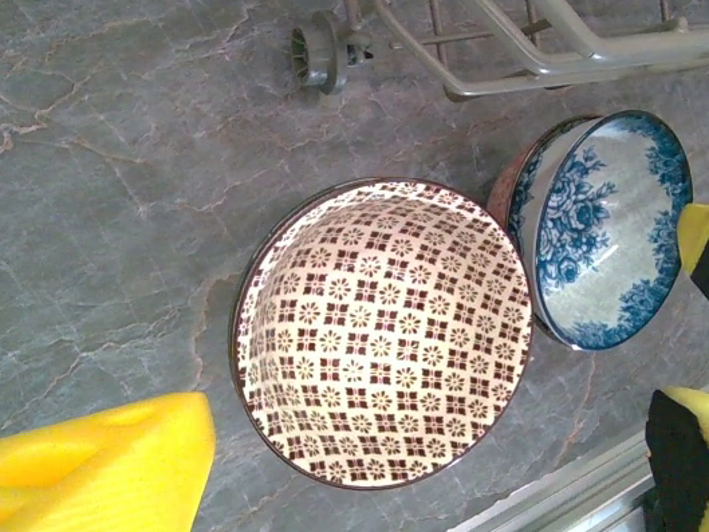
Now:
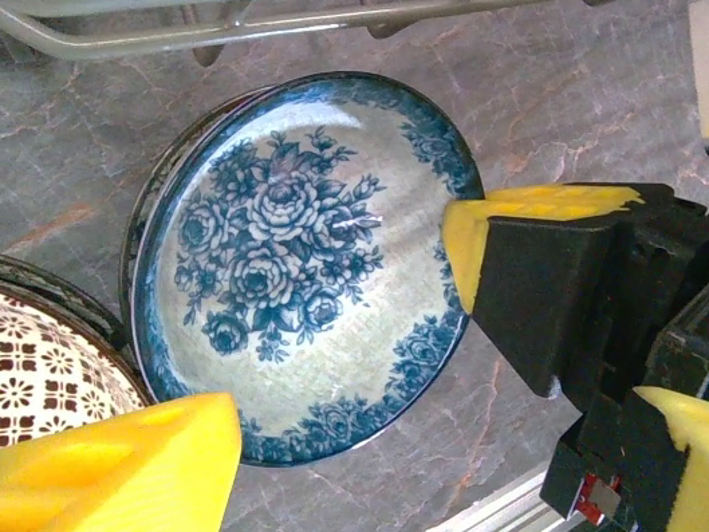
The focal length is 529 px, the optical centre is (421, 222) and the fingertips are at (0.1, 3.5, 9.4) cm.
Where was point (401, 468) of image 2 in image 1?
[528, 421]
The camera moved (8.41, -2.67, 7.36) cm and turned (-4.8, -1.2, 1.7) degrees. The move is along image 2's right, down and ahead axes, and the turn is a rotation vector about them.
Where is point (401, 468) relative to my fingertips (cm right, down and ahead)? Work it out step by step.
In image 1: (528, 421)
Lens distortion: small
Without the rotation = (528, 421) rotated by (4.8, 1.2, -1.7) degrees = (542, 369)
Disparity in x = 542 − 401 = 141 px
Pixels from centre = 542 − 421 = 121 px
Depth = (focal length × move right − pixels from centre × move ahead) ÷ disparity = (529 × 8.41 − 121 × 7.36) ÷ 141 = (4448.89 − 890.56) ÷ 141 = 3558.33 ÷ 141 = 25.2 cm
Right of the camera = (x − centre x) × depth ÷ focal length = (401 − 421) × 25.2 ÷ 529 = -1.0 cm
Down from the camera = (y − centre y) × depth ÷ focal length = (468 − 222) × 25.2 ÷ 529 = 11.7 cm
Offset = (right, down, depth) − fingertips = (-1.0, 11.7, 25.2) − (0.1, 3.5, 9.4) = (-1.1, 8.2, 15.8) cm
Would closing now pinch that exact spot? no
